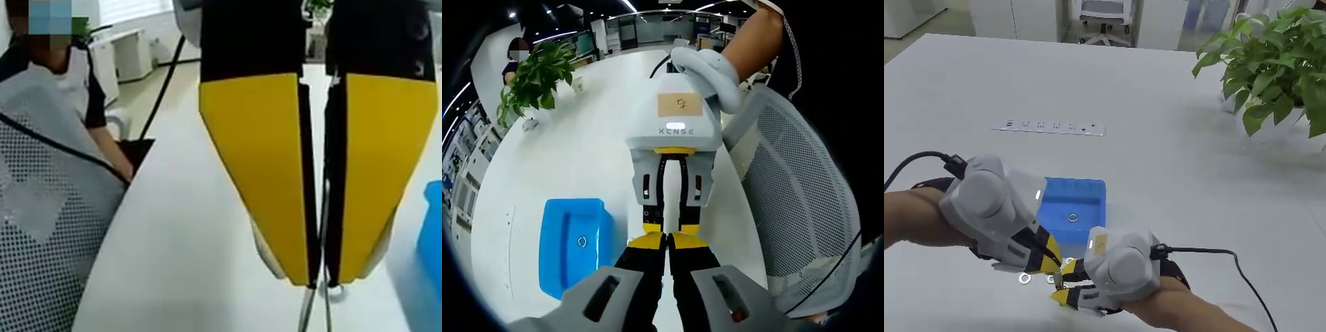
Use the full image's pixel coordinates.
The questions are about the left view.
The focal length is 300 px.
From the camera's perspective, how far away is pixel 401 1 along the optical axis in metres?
0.054

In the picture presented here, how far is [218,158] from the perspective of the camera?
0.326 m

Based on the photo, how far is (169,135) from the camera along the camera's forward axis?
401 mm

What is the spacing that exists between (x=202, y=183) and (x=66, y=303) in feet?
0.538

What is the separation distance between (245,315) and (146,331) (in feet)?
0.205

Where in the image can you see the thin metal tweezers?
(326, 322)

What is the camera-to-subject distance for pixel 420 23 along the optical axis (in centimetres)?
5.3

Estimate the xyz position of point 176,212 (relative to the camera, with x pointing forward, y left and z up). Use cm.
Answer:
(25.6, 3.9, -3.8)

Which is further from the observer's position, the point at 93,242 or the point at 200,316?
the point at 93,242

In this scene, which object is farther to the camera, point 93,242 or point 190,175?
point 190,175

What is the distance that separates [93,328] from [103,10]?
5186mm

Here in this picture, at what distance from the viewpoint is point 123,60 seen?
395.2 cm

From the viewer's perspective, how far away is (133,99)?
340.1 centimetres

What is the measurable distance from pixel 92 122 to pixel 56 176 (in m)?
0.604

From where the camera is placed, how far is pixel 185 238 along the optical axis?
22.7cm

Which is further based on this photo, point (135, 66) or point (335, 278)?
point (135, 66)

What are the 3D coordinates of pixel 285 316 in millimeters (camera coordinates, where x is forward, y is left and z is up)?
(156, -34, -86)

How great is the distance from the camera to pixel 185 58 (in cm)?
441.7
